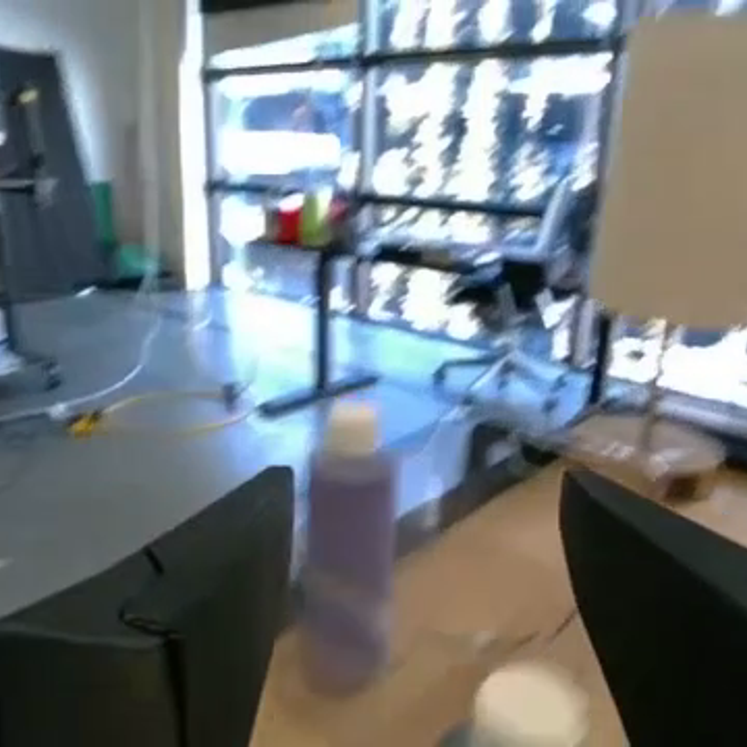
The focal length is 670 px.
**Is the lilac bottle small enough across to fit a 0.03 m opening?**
No

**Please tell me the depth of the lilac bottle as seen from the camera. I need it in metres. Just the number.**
0.347

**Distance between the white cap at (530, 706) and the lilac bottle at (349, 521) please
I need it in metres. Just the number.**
0.180

